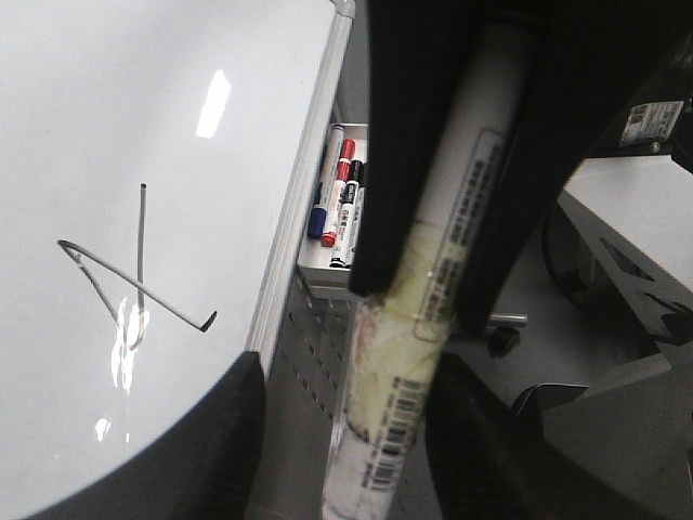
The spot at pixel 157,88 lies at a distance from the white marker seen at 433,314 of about 12 inches.
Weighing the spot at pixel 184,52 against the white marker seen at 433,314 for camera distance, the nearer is the white marker seen at 433,314.
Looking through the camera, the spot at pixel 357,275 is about 4 inches away.
